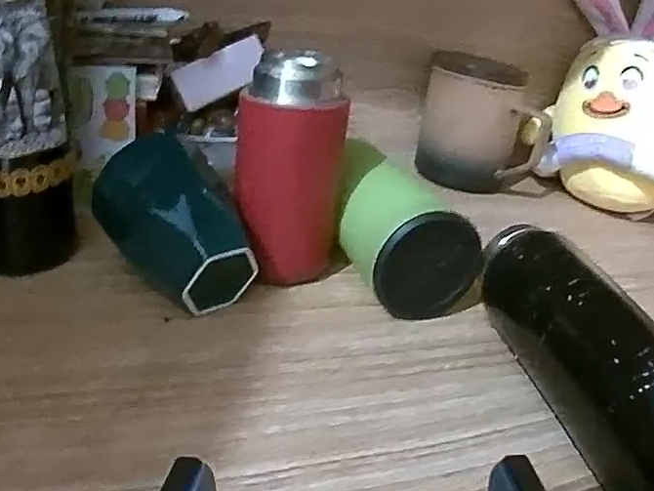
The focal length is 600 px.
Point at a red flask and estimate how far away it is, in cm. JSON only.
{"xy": [294, 176], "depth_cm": 31.1}
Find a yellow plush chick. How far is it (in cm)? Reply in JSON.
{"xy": [634, 132], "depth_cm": 47.6}
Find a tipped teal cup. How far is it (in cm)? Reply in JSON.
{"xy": [171, 220], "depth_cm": 28.9}
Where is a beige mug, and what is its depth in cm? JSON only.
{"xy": [468, 132], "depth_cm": 49.3}
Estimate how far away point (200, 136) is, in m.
0.407
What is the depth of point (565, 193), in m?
0.576
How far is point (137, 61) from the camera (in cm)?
34.6
